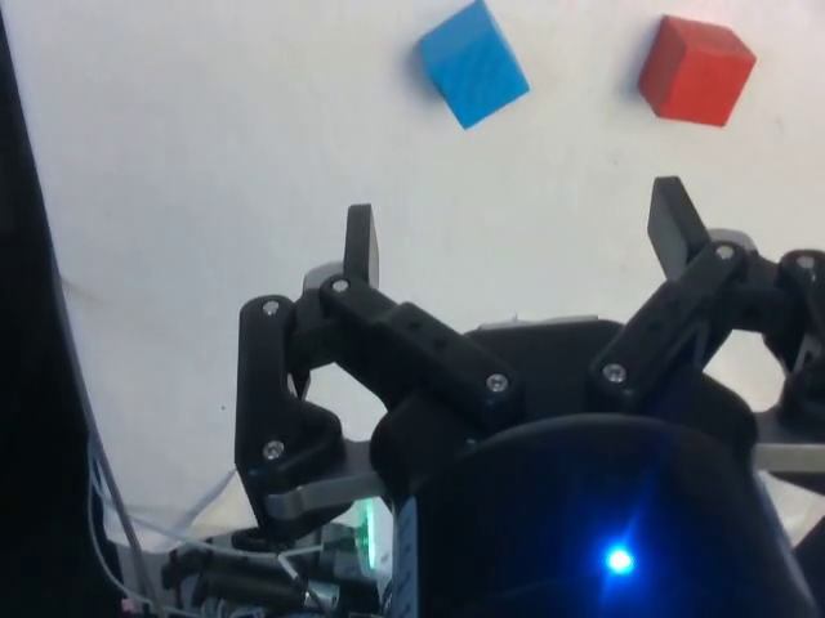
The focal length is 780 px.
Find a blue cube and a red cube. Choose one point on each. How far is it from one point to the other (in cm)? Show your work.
Blue cube: pixel (473, 63), depth ~ 48.4 cm
Red cube: pixel (696, 72), depth ~ 50.2 cm
Offset in the image plane ~ 14.3 cm
Depth offset = 50.2 - 48.4 = 1.8 cm
Total distance = sqrt(offset in the image plane**2 + depth offset**2) = sqrt(14.3**2 + 1.8**2) = 14.4 cm
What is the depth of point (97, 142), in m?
0.558
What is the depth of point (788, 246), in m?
0.662
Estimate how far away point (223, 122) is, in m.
0.554
